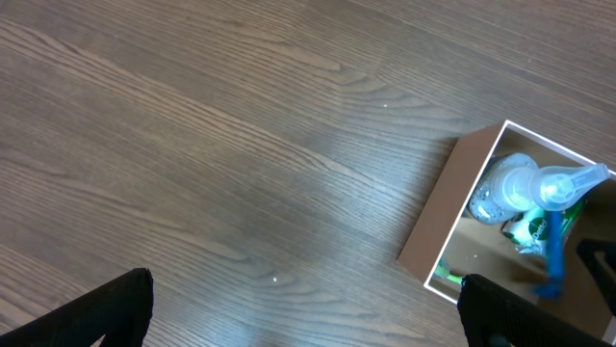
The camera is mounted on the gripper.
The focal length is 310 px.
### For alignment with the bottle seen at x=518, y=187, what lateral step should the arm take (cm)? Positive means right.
+18.4

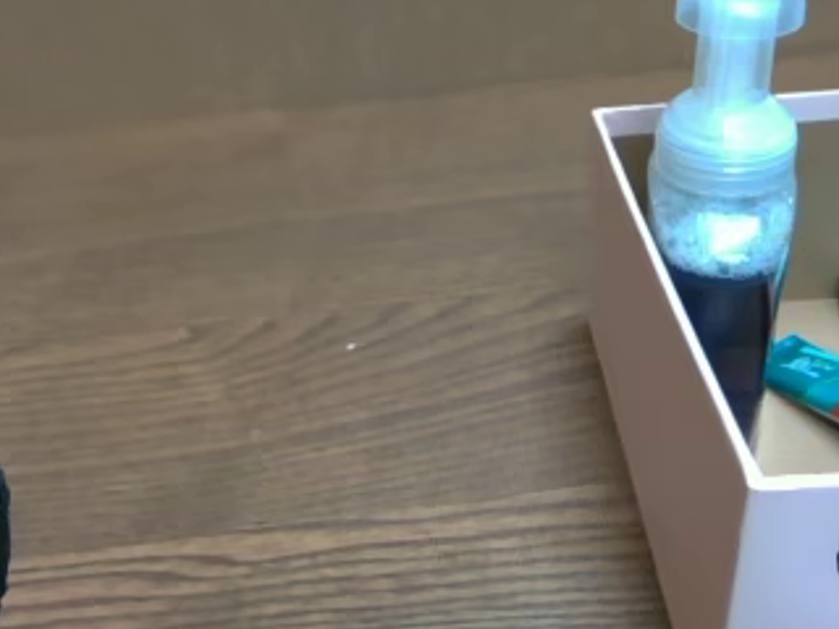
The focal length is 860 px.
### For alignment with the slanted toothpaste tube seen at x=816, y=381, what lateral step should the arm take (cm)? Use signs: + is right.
+14.4

